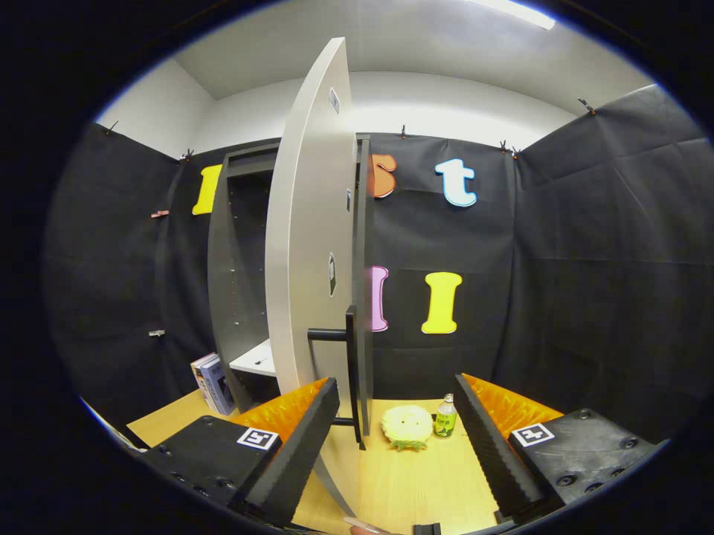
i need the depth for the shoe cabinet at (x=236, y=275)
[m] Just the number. 0.644
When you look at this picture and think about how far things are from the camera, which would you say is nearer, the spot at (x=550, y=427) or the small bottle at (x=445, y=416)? spot at (x=550, y=427)
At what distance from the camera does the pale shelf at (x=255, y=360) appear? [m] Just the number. 0.584
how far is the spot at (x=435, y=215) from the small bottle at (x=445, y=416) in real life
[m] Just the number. 0.918
